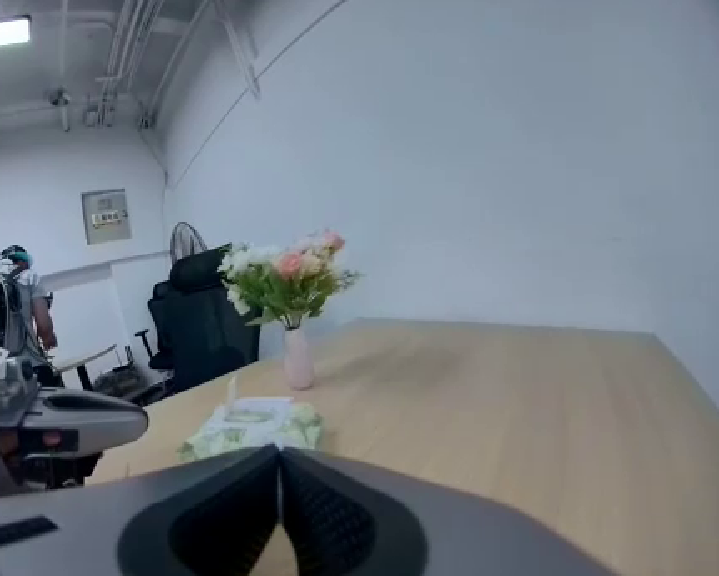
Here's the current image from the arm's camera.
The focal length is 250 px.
Q: Can the camera see the pack right now? (yes/no)
A: Yes.
Q: please estimate depth for the spot at (172, 296)
(Unit: cm) No need to be exact.
A: About 92 centimeters.
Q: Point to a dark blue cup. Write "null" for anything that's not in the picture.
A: null
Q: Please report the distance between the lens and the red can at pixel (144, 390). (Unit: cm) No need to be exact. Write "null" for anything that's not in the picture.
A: null
